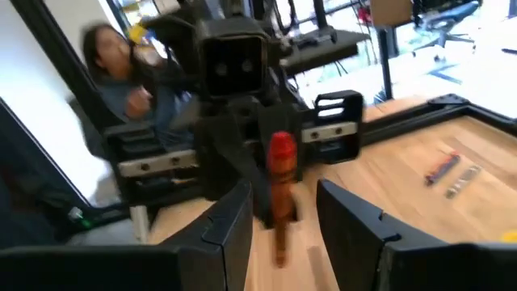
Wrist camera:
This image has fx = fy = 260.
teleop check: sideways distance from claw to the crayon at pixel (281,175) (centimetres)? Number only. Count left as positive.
0.4
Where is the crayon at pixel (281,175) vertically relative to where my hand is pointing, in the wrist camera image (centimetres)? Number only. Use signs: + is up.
1.0
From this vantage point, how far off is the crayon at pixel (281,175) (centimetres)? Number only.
10.1
